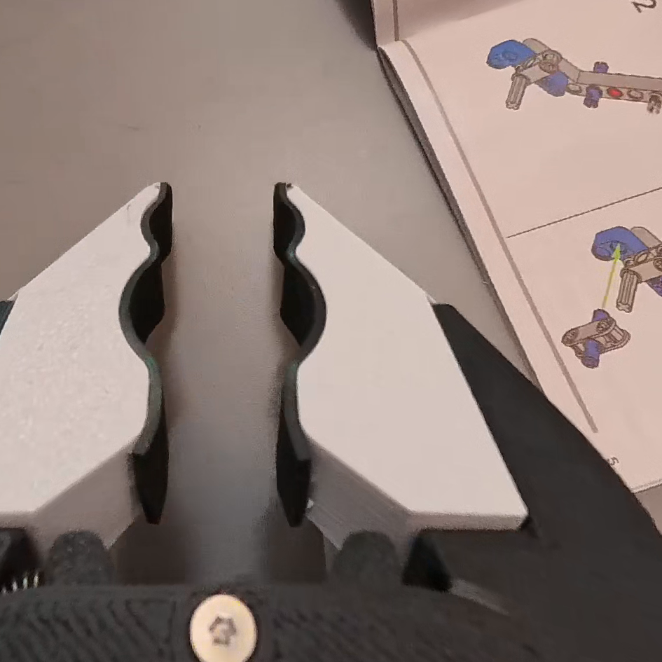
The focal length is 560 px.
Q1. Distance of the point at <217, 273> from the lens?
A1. 153 millimeters

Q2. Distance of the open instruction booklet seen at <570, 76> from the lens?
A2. 168 millimeters

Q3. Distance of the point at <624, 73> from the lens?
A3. 169 millimeters

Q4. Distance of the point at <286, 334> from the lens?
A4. 153 millimeters

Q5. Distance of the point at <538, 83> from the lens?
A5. 166 millimeters

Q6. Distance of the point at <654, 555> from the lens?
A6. 72 millimeters

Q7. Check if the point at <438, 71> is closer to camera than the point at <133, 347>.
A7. no

